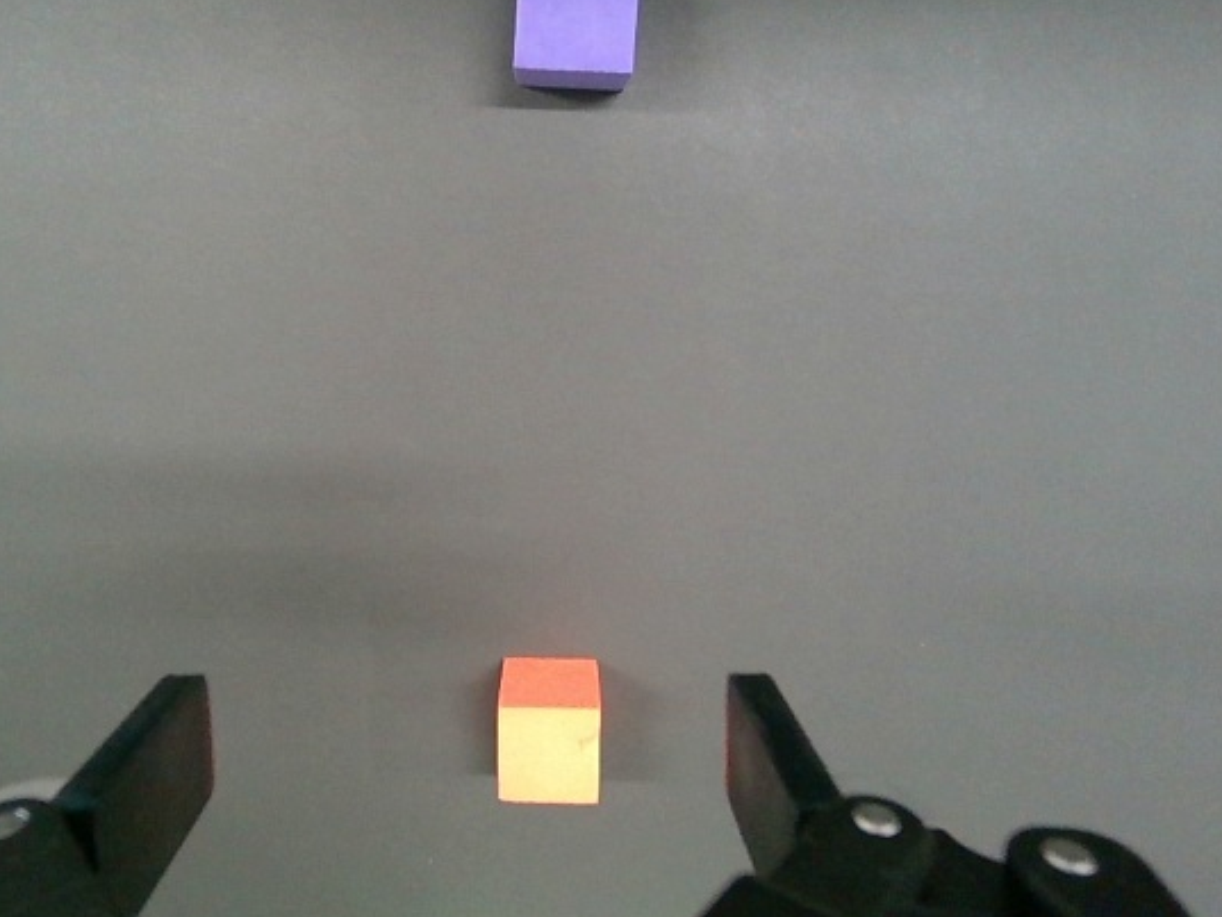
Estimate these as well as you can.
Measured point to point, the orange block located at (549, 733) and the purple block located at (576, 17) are 15 inches apart.
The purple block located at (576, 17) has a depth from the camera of 17 inches.
